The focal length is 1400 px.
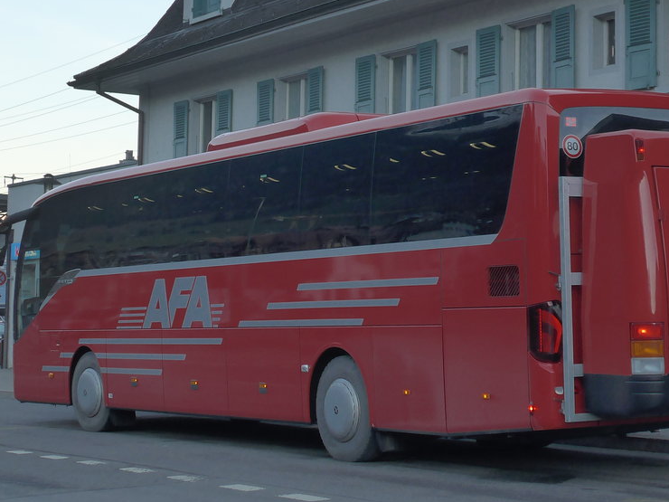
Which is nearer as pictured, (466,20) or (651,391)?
(651,391)

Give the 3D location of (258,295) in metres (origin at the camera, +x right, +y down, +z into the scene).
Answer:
(-0.81, 0.47, 14.92)

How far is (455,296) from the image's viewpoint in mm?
12124

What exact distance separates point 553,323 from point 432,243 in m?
1.61

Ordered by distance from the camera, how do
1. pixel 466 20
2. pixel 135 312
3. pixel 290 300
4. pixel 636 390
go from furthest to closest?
pixel 466 20, pixel 135 312, pixel 290 300, pixel 636 390

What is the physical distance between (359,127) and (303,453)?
3.52 metres

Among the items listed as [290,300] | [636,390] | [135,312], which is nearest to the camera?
[636,390]

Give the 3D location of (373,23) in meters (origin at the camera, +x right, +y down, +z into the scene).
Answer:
(0.72, -4.18, 25.47)

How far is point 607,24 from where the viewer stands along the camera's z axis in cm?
2098

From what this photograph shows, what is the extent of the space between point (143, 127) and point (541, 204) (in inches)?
923

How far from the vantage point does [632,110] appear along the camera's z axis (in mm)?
11905

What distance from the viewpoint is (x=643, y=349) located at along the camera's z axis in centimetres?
1084

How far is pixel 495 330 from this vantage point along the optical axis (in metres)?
11.7

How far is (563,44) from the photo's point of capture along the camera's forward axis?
21361 mm

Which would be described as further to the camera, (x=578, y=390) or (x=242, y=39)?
(x=242, y=39)

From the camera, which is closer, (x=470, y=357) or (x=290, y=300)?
(x=470, y=357)

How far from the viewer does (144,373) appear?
17.2m

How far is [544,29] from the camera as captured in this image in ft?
72.6

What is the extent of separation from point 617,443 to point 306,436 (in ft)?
13.7

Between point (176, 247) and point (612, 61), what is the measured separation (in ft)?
26.2

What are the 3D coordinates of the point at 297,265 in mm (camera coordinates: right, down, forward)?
(-372, 146, 14267)

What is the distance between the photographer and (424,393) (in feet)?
40.9

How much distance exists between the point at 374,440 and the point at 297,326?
5.29ft
